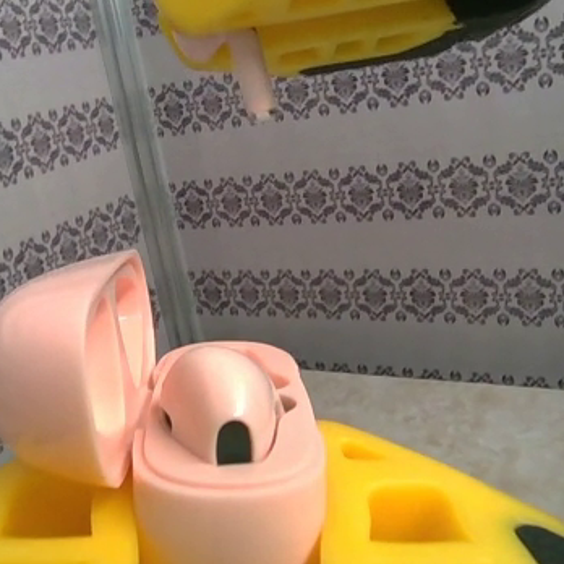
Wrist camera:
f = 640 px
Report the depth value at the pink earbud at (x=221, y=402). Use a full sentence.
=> In camera coordinates, the pink earbud at (x=221, y=402) has a depth of 64 millimeters.
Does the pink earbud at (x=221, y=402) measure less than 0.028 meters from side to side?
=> Yes.
